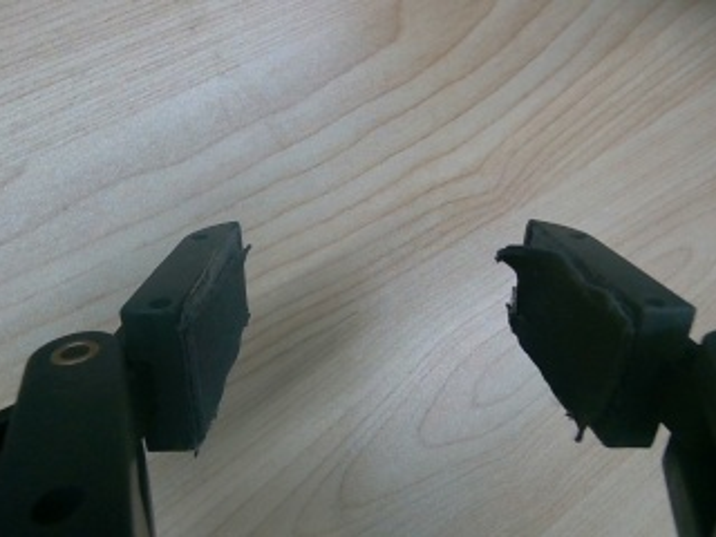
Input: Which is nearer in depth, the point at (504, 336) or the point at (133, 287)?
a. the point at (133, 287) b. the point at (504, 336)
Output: a.
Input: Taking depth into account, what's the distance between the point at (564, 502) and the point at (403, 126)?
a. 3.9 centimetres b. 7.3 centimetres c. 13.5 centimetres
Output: c.
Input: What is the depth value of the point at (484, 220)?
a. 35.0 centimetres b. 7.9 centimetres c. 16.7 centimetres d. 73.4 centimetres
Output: c.
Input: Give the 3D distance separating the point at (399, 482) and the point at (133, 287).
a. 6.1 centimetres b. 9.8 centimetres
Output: b.
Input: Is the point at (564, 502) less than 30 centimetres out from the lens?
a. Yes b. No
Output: a.
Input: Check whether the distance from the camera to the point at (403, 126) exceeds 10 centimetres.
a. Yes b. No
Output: a.
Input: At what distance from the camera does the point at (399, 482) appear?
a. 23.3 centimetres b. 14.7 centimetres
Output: b.
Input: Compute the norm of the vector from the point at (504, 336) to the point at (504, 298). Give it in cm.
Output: 1.3 centimetres
